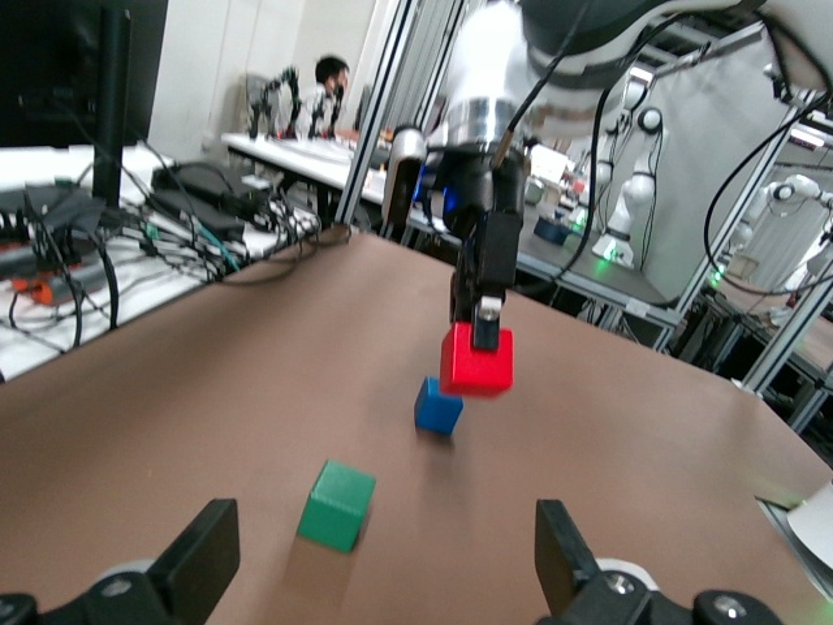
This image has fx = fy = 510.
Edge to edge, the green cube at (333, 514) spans five centimetres.
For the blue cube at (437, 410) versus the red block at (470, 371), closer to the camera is the red block.
